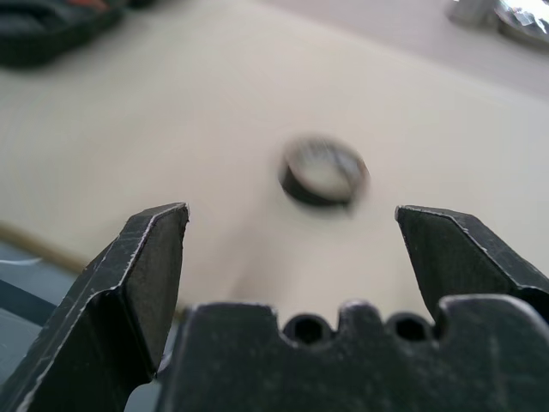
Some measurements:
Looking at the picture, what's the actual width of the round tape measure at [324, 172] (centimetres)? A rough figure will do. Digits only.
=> 5
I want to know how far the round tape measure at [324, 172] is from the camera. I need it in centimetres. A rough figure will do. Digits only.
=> 21
